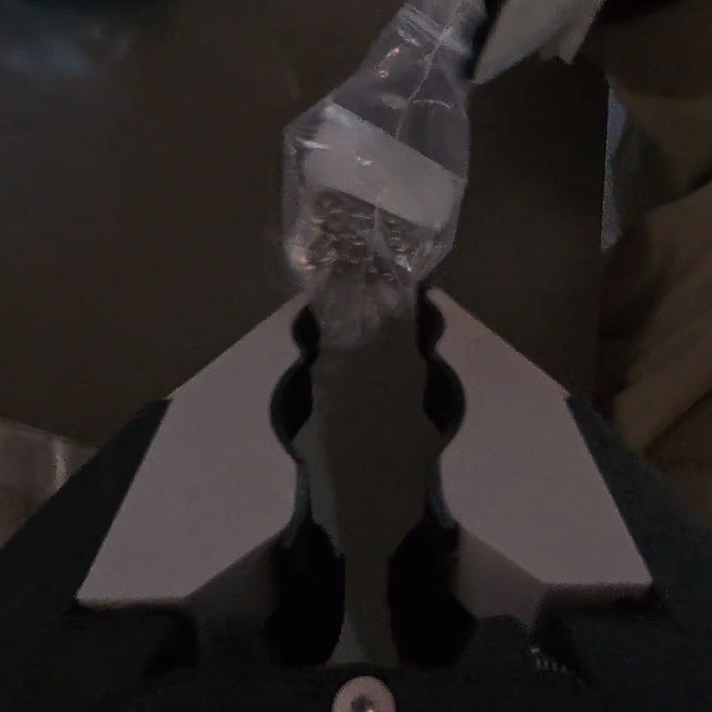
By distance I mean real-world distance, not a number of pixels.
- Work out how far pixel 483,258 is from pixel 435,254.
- roughly 0.098 m
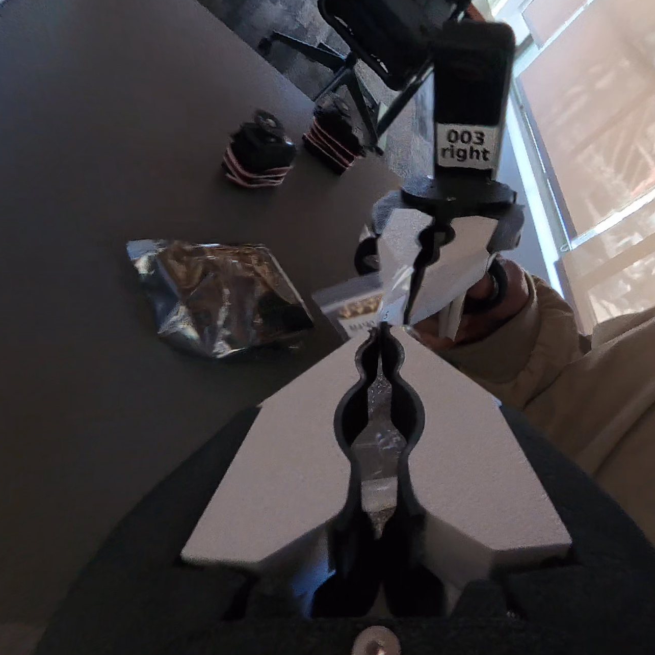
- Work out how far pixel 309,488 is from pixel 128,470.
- roughly 0.136 m
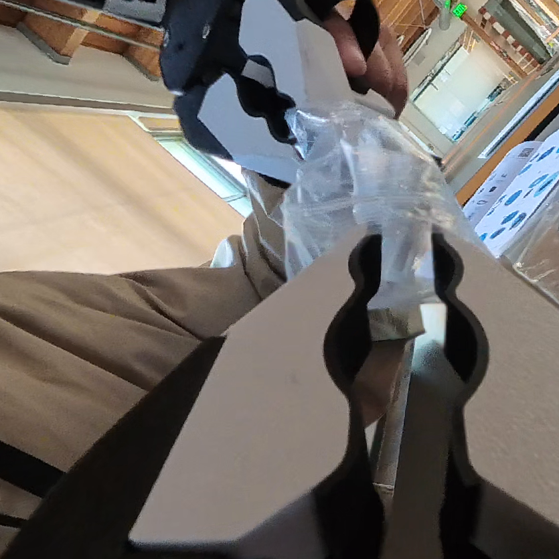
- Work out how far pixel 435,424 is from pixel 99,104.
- roughly 4.037 m
